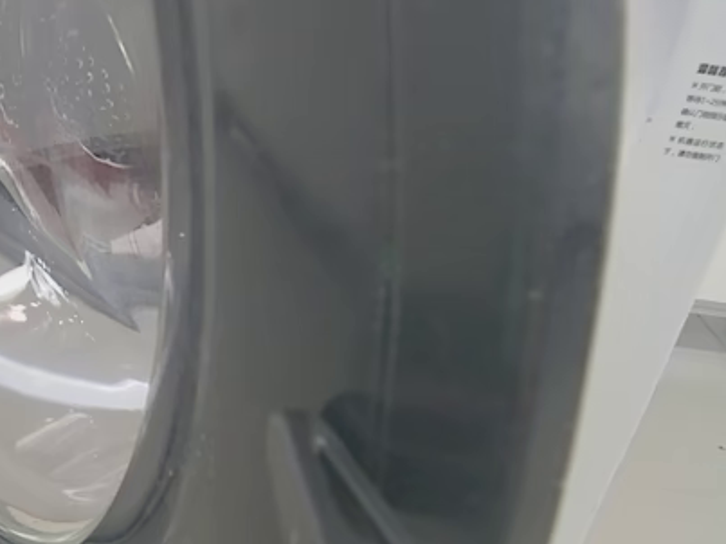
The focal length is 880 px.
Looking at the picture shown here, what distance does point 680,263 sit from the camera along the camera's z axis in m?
0.509

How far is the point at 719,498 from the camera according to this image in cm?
110.9

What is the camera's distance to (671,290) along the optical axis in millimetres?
515

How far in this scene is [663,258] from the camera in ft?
1.667

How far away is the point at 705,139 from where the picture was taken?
19.07 inches

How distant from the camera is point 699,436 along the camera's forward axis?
122.1cm
